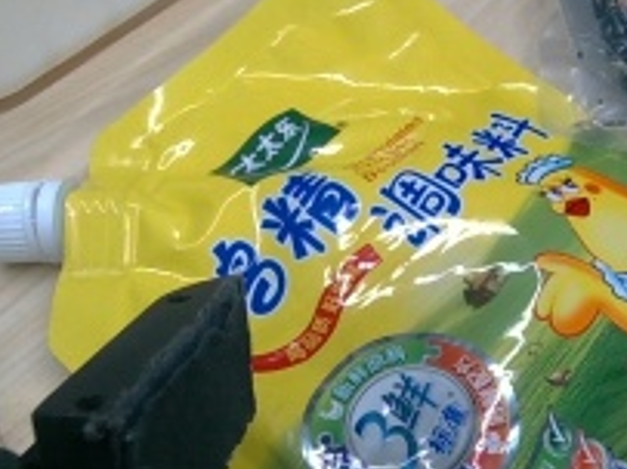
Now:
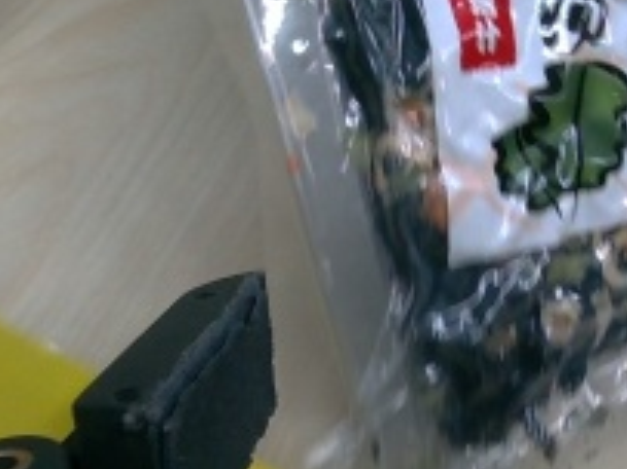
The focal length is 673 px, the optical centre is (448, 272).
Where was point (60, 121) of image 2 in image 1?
out of view
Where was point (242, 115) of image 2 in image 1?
out of view
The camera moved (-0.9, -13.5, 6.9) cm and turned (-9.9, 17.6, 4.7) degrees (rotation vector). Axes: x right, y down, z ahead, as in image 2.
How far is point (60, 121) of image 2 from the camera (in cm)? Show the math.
In image 1: out of view, so can't triangulate
Estimated depth ≈ 16.5 cm
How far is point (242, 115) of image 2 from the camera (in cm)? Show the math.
In image 1: out of view, so can't triangulate
Estimated depth ≈ 18.2 cm
